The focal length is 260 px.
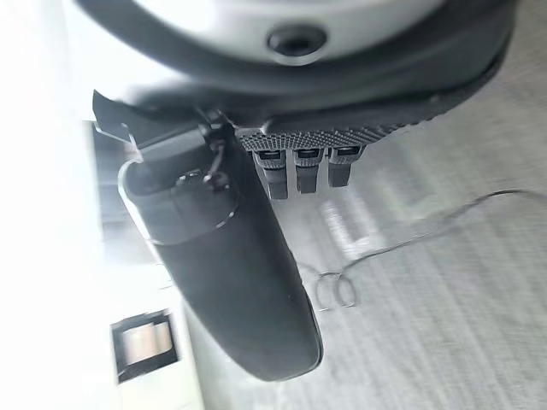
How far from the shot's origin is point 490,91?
0.50 meters

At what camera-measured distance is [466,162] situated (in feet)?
1.78

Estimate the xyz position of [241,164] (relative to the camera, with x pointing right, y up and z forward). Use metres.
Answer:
(-0.008, 0.012, 0.063)

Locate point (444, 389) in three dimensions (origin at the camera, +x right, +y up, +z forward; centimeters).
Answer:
(41.5, -42.9, 62.9)

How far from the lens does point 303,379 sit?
1099 mm

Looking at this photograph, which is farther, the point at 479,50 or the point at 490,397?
the point at 490,397

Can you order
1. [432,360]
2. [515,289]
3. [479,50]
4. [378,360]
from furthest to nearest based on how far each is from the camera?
[378,360] → [432,360] → [515,289] → [479,50]

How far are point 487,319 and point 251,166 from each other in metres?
0.70

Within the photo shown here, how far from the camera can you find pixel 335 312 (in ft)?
2.98

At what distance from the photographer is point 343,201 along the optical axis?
2.705 ft

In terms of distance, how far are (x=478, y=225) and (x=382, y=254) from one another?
0.24 meters

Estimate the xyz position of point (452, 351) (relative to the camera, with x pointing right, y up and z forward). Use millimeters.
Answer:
(418, -323, 605)

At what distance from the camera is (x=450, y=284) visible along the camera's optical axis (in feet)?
1.95

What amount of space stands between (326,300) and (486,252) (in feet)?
1.74

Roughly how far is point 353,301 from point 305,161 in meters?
0.80

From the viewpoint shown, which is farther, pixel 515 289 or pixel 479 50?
pixel 515 289

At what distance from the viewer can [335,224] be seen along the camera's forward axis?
863 mm

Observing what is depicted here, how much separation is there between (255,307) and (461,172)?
63.8 cm

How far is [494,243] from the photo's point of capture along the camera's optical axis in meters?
0.52

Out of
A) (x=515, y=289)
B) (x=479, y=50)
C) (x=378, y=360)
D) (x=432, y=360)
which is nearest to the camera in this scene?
(x=479, y=50)

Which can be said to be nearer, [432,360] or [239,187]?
[239,187]

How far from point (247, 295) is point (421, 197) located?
2.191ft

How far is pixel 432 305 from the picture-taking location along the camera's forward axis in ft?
2.08
